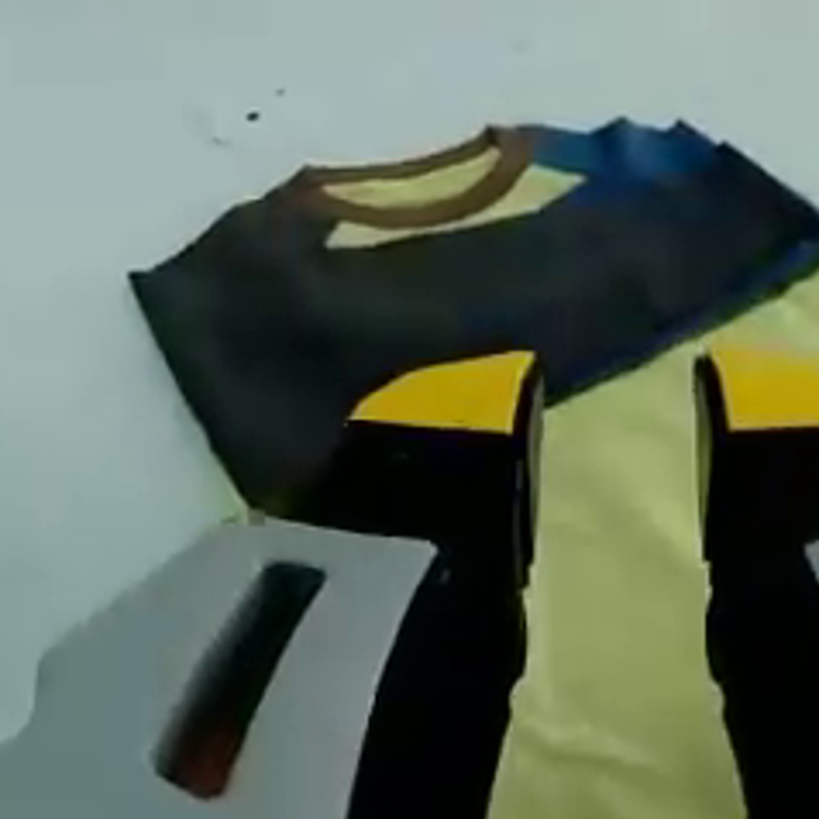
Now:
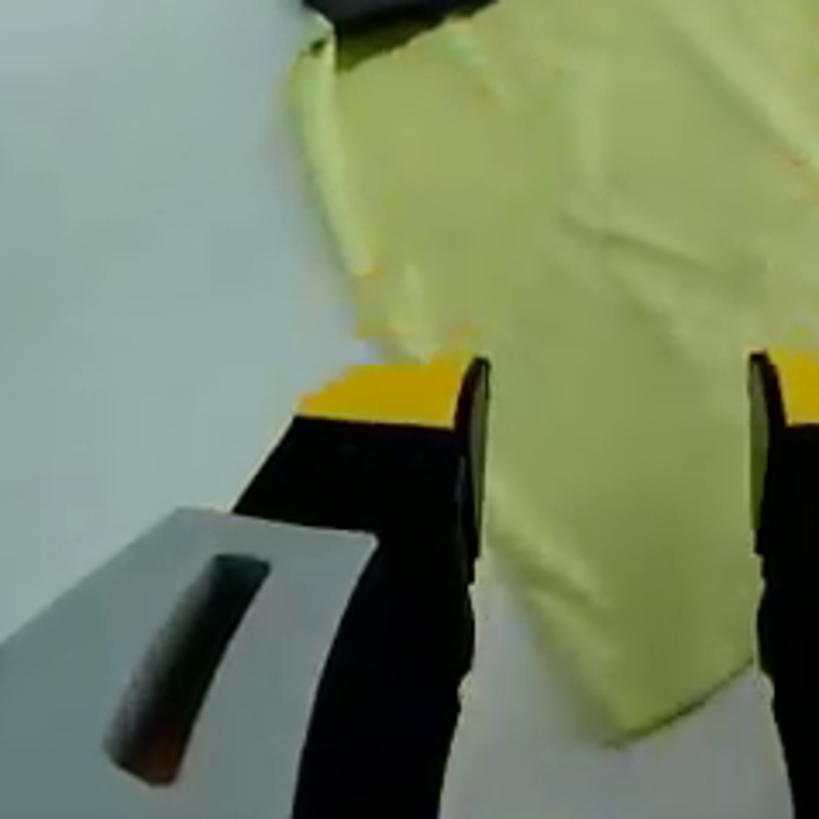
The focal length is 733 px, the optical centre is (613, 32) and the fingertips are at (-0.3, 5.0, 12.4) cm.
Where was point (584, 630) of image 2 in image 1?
out of view
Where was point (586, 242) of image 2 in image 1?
[547, 760]
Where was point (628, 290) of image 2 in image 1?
[595, 807]
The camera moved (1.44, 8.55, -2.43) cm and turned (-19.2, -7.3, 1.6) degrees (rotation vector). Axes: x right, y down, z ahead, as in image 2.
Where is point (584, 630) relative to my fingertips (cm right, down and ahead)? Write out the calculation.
Same point in image 1: out of view, so can't triangulate
Depth by eye ≈ 12.5 cm
Right of the camera ≈ -0.7 cm
Down from the camera ≈ 13.6 cm
Offset = (right, down, depth) − fingertips = (-0.7, 13.6, 12.5) − (-0.3, 5.0, 12.4) = (-0.4, 8.6, 0.1) cm
Would closing now pinch that exact spot? no
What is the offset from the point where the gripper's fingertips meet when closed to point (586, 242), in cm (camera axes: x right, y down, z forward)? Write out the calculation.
Same point in image 1: (547, 760)
Lens distortion: too large to triangulate
Depth by eye ≈ 20.8 cm
Right of the camera = (x − centre x) × depth / focal length = (586 − 613) × 20.8 / 733 = -0.8 cm
Down from the camera = (y − centre y) × depth / focal length = (242 − 32) × 20.8 / 733 = 6.0 cm
Offset = (right, down, depth) − fingertips = (-0.8, 6.0, 20.8) − (-0.3, 5.0, 12.4) = (-0.5, 1.0, 8.4) cm
Would closing now pinch that exact spot? no
